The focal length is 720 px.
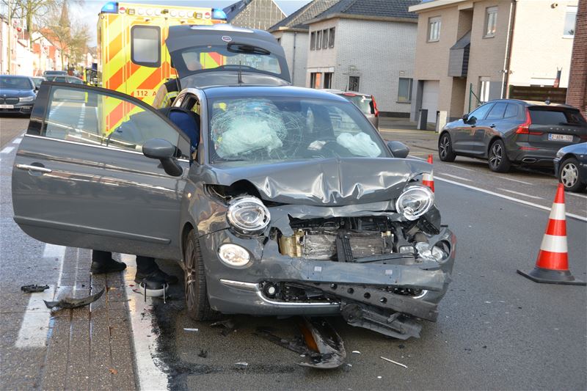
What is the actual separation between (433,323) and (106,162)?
270 cm

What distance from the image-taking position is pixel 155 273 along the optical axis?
5887 mm

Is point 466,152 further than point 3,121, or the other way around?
point 3,121

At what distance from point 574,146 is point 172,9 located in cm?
855

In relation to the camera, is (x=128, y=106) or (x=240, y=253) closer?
(x=240, y=253)

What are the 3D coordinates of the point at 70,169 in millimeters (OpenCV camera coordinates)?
(-1678, -198, 5426)

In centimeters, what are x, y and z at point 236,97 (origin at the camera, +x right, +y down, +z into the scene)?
(-47, -81, 596)

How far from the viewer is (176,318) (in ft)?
17.1

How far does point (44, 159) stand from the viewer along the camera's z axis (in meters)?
5.46

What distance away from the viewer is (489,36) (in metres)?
32.4

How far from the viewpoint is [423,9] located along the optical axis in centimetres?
3897

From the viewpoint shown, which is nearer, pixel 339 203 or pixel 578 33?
pixel 339 203

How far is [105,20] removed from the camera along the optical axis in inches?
577

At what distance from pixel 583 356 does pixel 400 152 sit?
2.15 metres

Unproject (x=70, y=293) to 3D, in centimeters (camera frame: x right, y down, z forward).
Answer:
(-178, 78, 577)

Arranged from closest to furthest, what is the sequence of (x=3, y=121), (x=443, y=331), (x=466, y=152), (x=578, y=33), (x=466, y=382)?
(x=466, y=382), (x=443, y=331), (x=466, y=152), (x=578, y=33), (x=3, y=121)

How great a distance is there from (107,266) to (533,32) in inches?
1104

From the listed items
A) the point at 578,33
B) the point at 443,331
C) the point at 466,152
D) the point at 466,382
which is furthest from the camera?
the point at 578,33

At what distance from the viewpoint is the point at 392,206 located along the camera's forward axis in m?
4.91

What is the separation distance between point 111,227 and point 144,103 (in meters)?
0.99

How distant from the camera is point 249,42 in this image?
12.0 meters

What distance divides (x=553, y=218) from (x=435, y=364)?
114 inches

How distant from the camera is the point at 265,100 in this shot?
599cm
